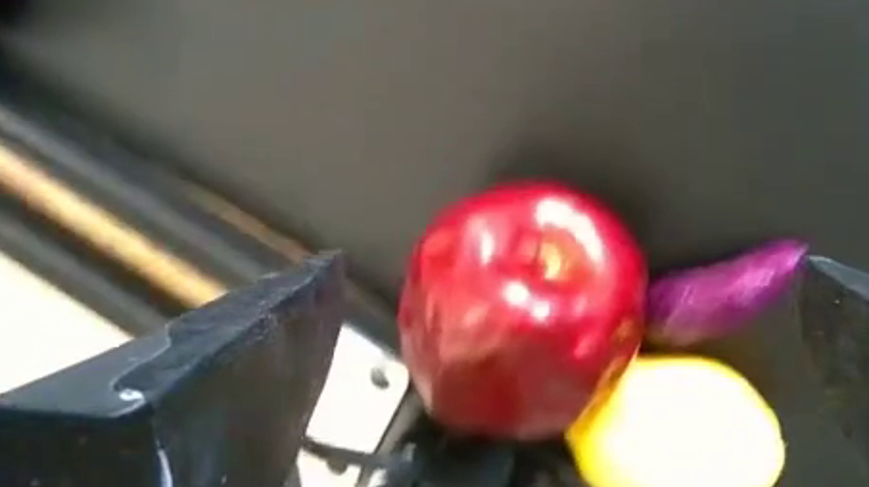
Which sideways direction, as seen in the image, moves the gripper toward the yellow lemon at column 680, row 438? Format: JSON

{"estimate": "right"}

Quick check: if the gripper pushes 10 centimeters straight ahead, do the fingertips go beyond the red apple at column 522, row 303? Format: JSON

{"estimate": true}

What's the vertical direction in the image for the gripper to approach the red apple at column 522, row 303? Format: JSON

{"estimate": "down"}

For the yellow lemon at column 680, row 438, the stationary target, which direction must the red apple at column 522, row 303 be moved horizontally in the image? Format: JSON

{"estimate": "right"}

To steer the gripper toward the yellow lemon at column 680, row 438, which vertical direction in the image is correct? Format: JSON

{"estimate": "down"}

